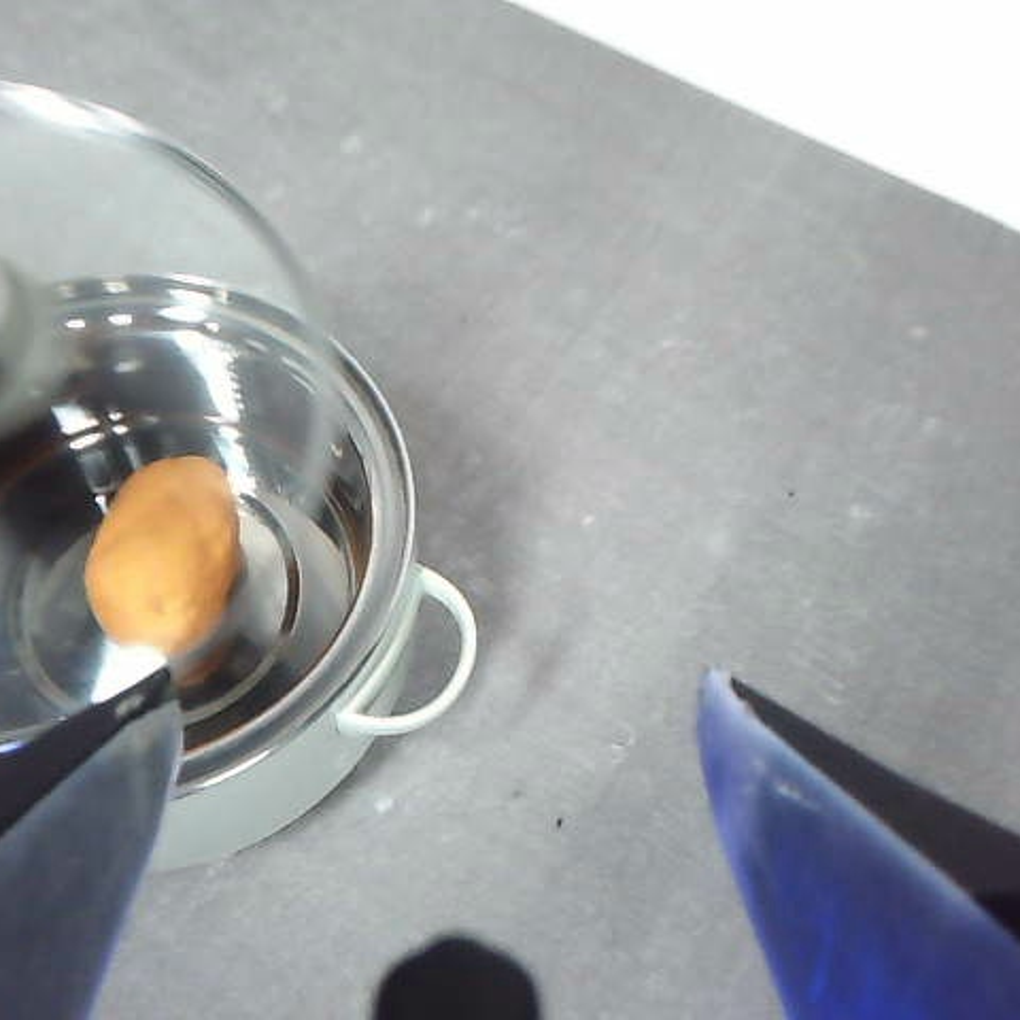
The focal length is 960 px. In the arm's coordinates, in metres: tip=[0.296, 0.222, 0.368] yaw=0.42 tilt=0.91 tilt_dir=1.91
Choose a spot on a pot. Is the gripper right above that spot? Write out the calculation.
Pot: at (394, 500)
Where the gripper would land: (353, 960)
Offset right in the image ≈ 0.003 m
Offset up in the image ≈ 0.157 m
Image right, in the arm's axes = (cos(yaw), sin(yaw)) = (cos(0.42), sin(0.42)) = (0.913, 0.408)
Image up, in the arm's axes = (-sin(yaw), cos(yaw)) = (-0.408, 0.913)
Move = offset right * image right + offset up * image up = 0.003 * (0.913, 0.408) + 0.157 * (-0.408, 0.913) = (-0.061, 0.145) m
Target = tip + move = (0.296, 0.222) + (-0.061, 0.145) = (0.235, 0.367) m
Distance to move = sqrt((-0.061)^2 + 0.145^2) = 0.157 m
Lined up (within 0.02 m)? 0.157 >= 0.02, so no
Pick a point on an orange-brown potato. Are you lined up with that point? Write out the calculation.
Orange-brown potato: at (166, 557)
Where the gripper would land: (353, 960)
Offset right in the image ≈ -0.090 m
Offset up in the image ≈ 0.142 m
Image right, in the arm's axes = (cos(yaw), sin(yaw)) = (cos(0.42), sin(0.42)) = (0.913, 0.408)
Image up, in the arm's axes = (-sin(yaw), cos(yaw)) = (-0.408, 0.913)
Move = offset right * image right + offset up * image up = -0.090 * (0.913, 0.408) + 0.142 * (-0.408, 0.913) = (-0.140, 0.093) m
Target = tip + move = (0.296, 0.222) + (-0.140, 0.093) = (0.156, 0.315) m
Distance to move = sqrt((-0.140)^2 + 0.093^2) = 0.168 m
Lined up (within 0.02 m)? 0.168 >= 0.02, so no
